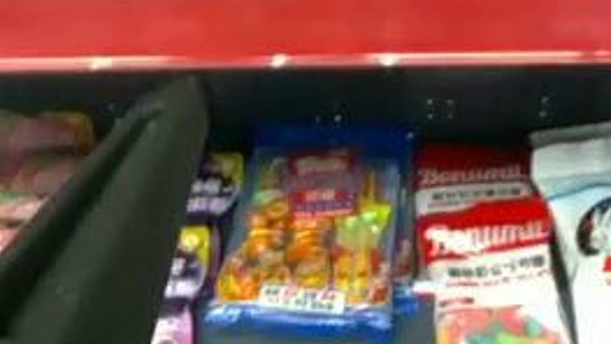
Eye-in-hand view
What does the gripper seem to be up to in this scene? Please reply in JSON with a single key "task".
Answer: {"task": "reaching toward packaged snacks on a store shelf, perhaps to pick or sort them"}
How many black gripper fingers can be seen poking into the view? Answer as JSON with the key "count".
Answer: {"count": 1}
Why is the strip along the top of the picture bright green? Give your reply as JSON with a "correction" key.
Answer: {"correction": "The strip along the top is red, not green."}
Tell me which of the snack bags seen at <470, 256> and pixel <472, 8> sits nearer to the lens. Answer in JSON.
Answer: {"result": "pixel <472, 8>"}
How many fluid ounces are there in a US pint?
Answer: 16 fluid ounces
